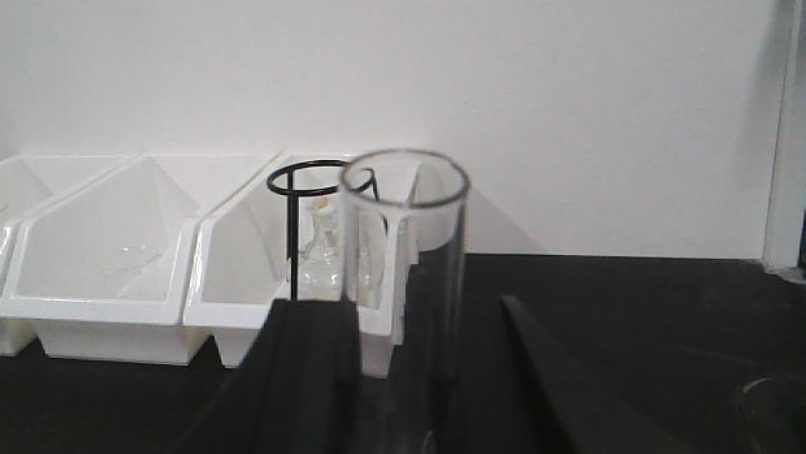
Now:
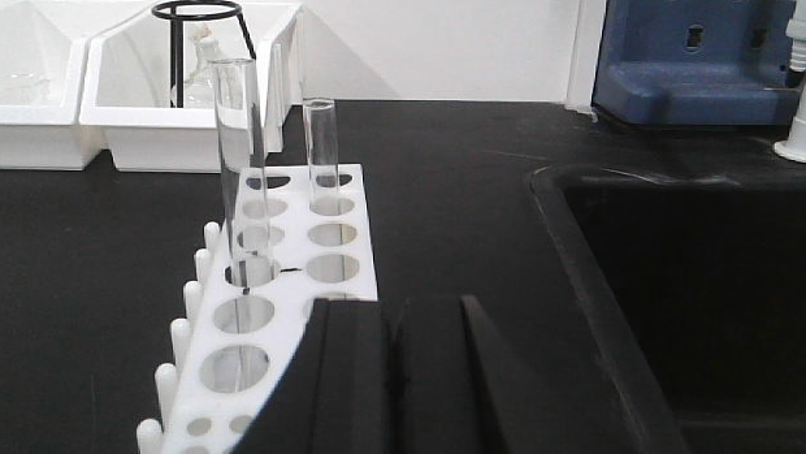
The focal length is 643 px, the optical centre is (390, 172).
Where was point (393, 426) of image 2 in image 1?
on the gripper
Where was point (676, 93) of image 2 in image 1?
out of view
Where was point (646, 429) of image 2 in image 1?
out of view
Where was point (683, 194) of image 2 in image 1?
out of view
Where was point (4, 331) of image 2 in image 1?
out of view
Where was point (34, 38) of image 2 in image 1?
[154, 196]
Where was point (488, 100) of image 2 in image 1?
[657, 257]
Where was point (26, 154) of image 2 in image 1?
[130, 348]
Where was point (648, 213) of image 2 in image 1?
out of view
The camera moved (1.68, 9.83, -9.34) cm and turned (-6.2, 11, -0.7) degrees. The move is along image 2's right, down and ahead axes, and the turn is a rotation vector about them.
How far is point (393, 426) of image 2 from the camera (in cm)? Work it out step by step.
Same point in image 1: it moves with the camera, so can't triangulate
Depth: about 8.0 cm
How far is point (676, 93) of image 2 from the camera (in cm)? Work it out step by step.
Same point in image 1: out of view, so can't triangulate
Depth: about 64.6 cm
